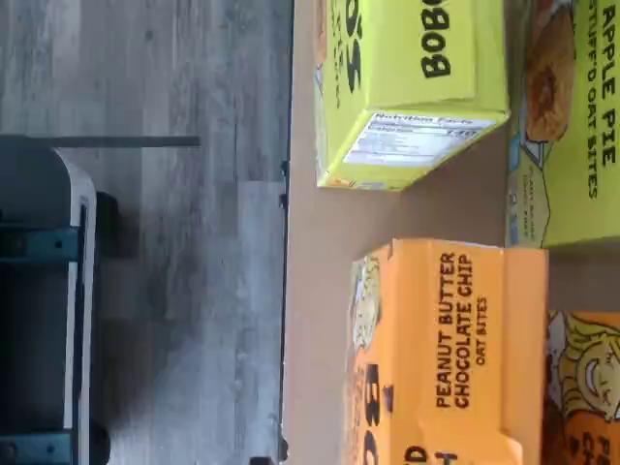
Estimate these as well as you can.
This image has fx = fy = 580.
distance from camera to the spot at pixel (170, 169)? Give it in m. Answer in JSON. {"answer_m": 0.955}
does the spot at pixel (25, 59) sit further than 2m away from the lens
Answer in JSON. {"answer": false}
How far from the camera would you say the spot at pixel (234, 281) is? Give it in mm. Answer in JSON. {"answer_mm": 951}
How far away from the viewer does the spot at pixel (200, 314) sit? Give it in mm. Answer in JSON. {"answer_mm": 948}
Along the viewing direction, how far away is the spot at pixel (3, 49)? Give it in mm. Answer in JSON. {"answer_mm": 958}
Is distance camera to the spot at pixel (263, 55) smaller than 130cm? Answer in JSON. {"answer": true}
